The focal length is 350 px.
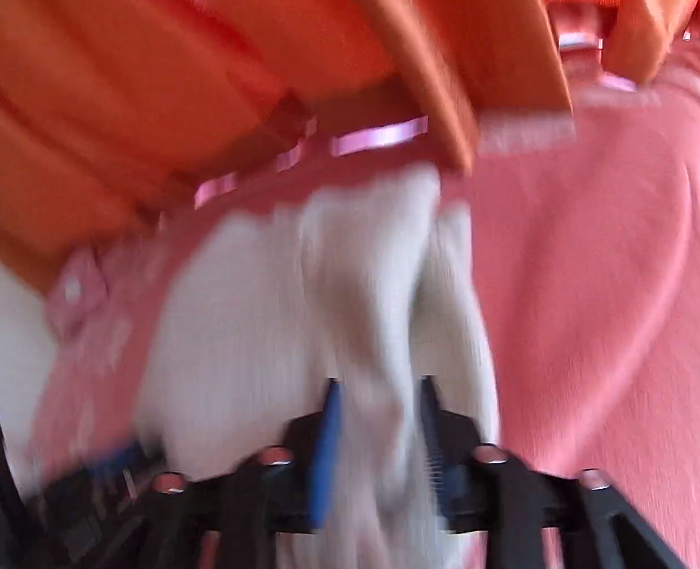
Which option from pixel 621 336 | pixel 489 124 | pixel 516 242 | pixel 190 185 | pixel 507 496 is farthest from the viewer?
pixel 190 185

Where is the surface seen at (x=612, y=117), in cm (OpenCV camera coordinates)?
(24.5, -16.5, 23.2)

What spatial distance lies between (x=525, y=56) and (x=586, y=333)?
265 mm

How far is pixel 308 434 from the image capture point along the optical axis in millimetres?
89

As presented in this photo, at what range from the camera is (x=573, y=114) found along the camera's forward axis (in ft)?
0.851

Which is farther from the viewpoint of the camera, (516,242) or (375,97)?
(375,97)

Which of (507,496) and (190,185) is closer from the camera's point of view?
(507,496)

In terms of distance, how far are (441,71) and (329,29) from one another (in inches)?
5.67

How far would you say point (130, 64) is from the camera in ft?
1.030

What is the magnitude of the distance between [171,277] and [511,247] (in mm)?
431

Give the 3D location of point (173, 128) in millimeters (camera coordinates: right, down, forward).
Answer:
(-252, -221, 411)

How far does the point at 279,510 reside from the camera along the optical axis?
6.3 cm

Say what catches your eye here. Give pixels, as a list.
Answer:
- knitted garment (240, 319)

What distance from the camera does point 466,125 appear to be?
0.930 feet

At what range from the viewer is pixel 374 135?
392 millimetres

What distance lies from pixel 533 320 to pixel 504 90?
25.2 centimetres

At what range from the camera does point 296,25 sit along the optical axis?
297 mm

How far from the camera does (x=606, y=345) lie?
0.495 feet
